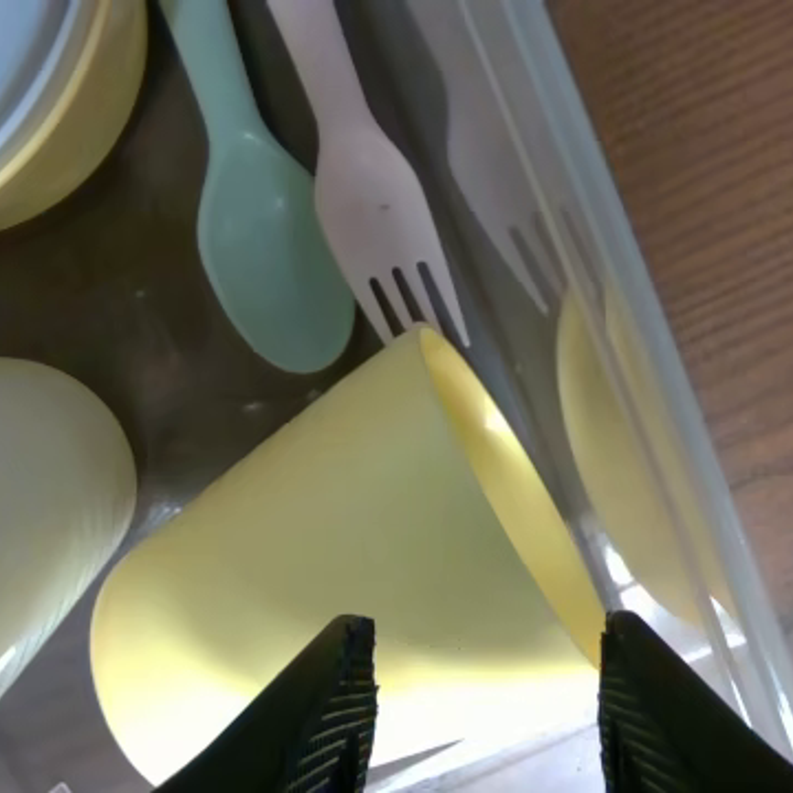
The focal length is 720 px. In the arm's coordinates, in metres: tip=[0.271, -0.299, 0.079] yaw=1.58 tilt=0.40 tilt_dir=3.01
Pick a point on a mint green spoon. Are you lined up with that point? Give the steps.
Mint green spoon: pixel (272, 267)
Spot straight below the gripper: (447, 508)
Error right in the picture ≈ -0.041 m
Error up in the picture ≈ 0.059 m
Picture right, in the arm's axes = (cos(yaw), sin(yaw)) = (cos(1.58), sin(1.58)) = (-0.009, 1.000)
Picture up, in the arm's axes = (-sin(yaw), cos(yaw)) = (-1.000, -0.009)
Move = error right × picture right + error up × picture up = -0.041 × (-0.009, 1.000) + 0.059 × (-1.000, -0.009) = (-0.059, -0.042) m
New position = tip + move = (0.271, -0.299) + (-0.059, -0.042) = (0.212, -0.341) m
Length of the move = √((-0.059)² + (-0.042)²) = 0.072 m
Lined up (within 0.02 m)? 0.072 ≥ 0.02, so no
